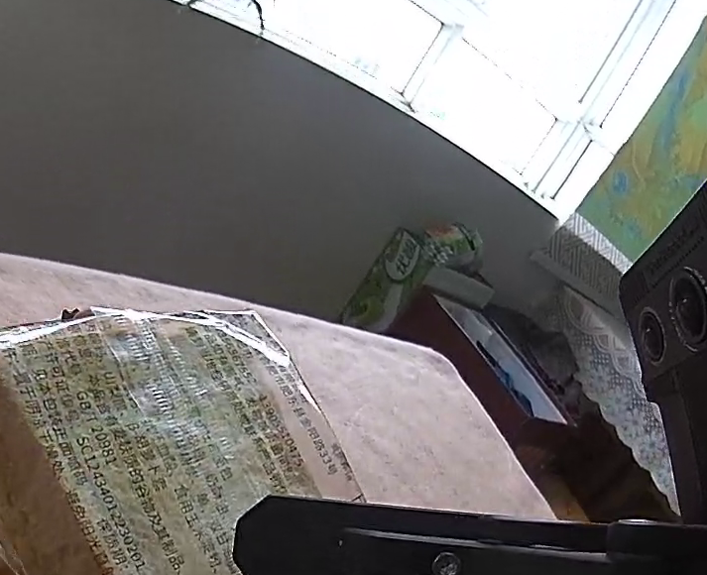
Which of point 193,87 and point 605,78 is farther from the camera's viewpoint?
point 605,78

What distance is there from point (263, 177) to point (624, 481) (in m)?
1.148

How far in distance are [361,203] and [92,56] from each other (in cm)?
50.0

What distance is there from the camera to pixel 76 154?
741 mm

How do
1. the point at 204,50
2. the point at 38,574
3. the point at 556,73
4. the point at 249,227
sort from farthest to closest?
the point at 556,73 → the point at 249,227 → the point at 204,50 → the point at 38,574

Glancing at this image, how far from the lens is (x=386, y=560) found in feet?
0.284

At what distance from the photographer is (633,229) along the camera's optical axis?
1401mm

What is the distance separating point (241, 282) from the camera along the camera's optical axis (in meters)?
0.998

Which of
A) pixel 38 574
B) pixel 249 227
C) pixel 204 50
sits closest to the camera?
pixel 38 574

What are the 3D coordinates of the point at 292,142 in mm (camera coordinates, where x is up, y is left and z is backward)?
(220, 83, -905)

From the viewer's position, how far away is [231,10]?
2.696 feet

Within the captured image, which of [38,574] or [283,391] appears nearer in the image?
[38,574]

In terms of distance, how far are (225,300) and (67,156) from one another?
1.409 ft

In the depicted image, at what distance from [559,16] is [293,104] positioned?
1527 mm

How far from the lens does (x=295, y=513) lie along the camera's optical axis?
92 millimetres

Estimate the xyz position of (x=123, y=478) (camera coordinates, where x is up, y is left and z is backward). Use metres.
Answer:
(-0.034, 0.041, -0.100)

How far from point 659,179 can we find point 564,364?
0.540 meters

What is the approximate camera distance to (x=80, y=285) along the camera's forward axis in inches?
14.58

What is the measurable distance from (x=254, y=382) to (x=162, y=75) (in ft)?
2.332

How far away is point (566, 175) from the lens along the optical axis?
2.295 metres

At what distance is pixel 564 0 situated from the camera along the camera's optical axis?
6.239ft

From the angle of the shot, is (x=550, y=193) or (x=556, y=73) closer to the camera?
(x=556, y=73)

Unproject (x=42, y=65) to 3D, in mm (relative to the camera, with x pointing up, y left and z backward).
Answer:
(296, 356, -656)
